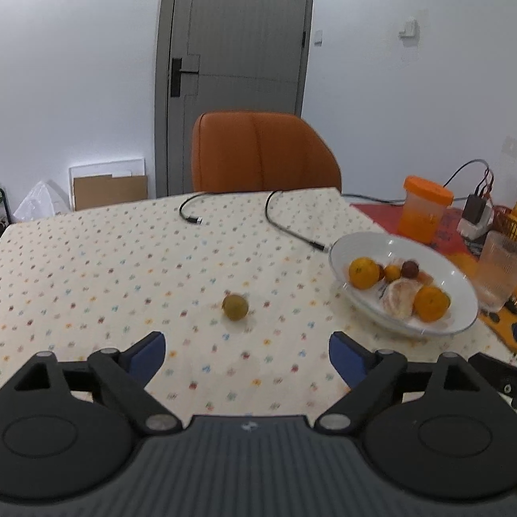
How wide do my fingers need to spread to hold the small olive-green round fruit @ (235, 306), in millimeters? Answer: 24 millimeters
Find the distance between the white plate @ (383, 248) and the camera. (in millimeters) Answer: 390 millimeters
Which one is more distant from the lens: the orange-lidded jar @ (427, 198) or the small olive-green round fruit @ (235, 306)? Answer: The orange-lidded jar
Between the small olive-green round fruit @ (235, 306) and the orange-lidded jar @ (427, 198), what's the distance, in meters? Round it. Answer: 0.38 meters
